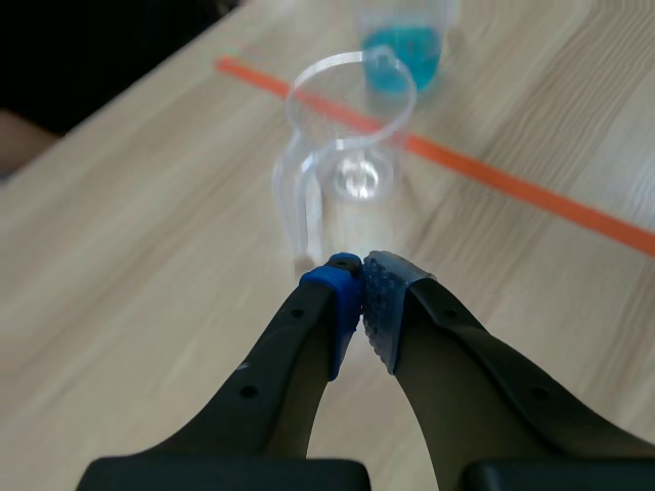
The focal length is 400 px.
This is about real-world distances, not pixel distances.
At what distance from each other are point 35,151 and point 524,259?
0.627 m

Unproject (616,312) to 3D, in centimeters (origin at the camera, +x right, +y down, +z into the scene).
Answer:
(19.1, 3.9, 26.5)

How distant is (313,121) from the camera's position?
40.4 cm

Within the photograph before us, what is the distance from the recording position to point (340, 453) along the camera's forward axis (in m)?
0.246

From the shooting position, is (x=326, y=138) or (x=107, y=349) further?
(x=326, y=138)

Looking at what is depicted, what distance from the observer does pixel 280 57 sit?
1.536 ft

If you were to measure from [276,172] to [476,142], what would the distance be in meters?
0.182

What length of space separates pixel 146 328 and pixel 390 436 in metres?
0.197

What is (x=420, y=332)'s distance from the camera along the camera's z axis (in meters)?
0.088

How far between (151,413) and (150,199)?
0.199 meters

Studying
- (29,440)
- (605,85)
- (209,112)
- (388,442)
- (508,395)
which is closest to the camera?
(508,395)

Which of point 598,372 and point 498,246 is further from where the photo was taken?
point 498,246

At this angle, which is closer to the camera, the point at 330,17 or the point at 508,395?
the point at 508,395

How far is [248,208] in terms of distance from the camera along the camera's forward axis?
1.172 ft

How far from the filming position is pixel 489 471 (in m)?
0.041

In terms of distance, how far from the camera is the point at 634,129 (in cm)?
34.1

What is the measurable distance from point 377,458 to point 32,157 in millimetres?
597

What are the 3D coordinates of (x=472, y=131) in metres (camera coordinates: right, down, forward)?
(0.130, -0.112, 0.366)

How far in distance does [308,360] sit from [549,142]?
1.153ft

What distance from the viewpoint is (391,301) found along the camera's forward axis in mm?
101

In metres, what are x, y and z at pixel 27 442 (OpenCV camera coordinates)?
(-0.210, 0.131, 0.276)

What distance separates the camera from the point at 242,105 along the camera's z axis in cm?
43.3

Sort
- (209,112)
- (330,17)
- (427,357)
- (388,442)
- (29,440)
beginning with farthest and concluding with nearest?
(330,17), (209,112), (29,440), (388,442), (427,357)
